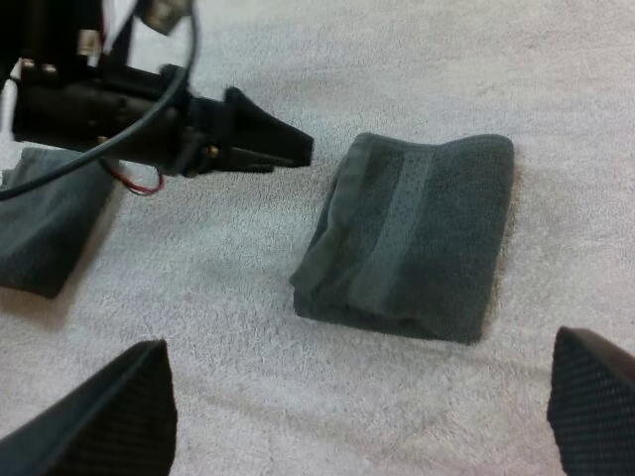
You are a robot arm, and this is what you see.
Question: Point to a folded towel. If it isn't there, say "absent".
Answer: (412,232)

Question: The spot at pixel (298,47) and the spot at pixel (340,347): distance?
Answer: 0.312 m

